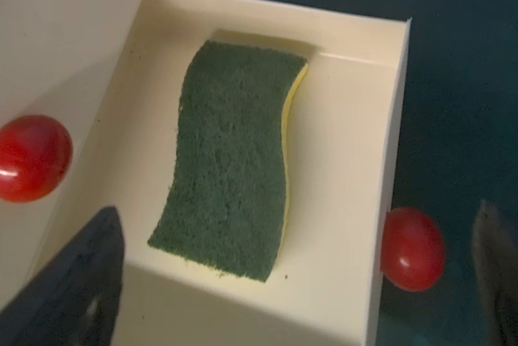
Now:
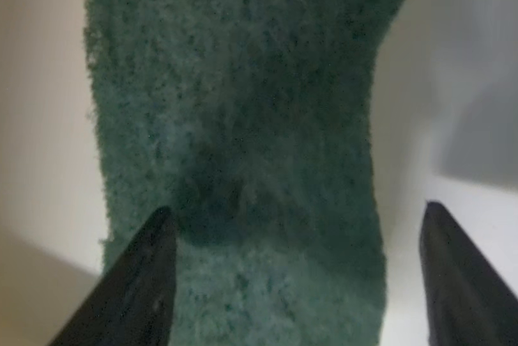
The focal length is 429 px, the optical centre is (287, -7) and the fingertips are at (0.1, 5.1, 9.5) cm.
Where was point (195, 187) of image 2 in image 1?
[213, 158]
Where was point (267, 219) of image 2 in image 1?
[243, 177]
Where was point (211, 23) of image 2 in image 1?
[228, 92]
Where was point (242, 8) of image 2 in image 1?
[239, 85]
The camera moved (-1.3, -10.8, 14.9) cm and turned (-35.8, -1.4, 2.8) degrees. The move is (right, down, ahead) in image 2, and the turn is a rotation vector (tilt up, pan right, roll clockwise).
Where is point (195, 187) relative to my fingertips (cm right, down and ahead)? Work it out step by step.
Match in image 1: (213, 158)
Lens distortion: small
Corrected for the turn = (213, 158) rotated by (35.8, 1.4, -2.8) degrees = (228, -117)
Parallax in y = -117 - 187 = -304 px
Pixels from centre = -117 - (-7) = -110 px
Depth = (focal length * move down - pixels from centre * move ahead) / parallax = (429 * (-10.8) - (-110) * 14.9) / (-304) = (-4633.2 - (-1639)) / (-304) = -2994.2 / (-304) = 9.8 cm
Right of the camera ≈ -2.1 cm
Down from the camera ≈ 4.1 cm
From the fingertips = (right, down, depth) - fingertips = (-2.1, 4.1, 9.8) - (0.1, 5.1, 9.5) = (-2.2, -1.0, 0.3) cm
Between the fingers? maybe
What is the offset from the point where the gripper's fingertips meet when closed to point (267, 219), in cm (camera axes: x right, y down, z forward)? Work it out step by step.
Match in image 1: (243, 177)
Lens distortion: small
Corrected for the turn = (243, 177) rotated by (35.8, 1.4, -2.8) degrees = (258, -101)
Parallax in y = -101 - 219 = -320 px
Pixels from centre = -101 - (-7) = -94 px
Depth = (focal length * move down - pixels from centre * move ahead) / parallax = (429 * (-10.8) - (-94) * 14.9) / (-320) = (-4633.2 - (-1400.6)) / (-320) = -3232.6 / (-320) = 10.1 cm
Right of the camera ≈ -0.5 cm
Down from the camera ≈ 5.0 cm
From the fingertips = (right, down, depth) - fingertips = (-0.5, 5.0, 10.1) - (0.1, 5.1, 9.5) = (-0.6, -0.1, 0.6) cm
Between the fingers? maybe
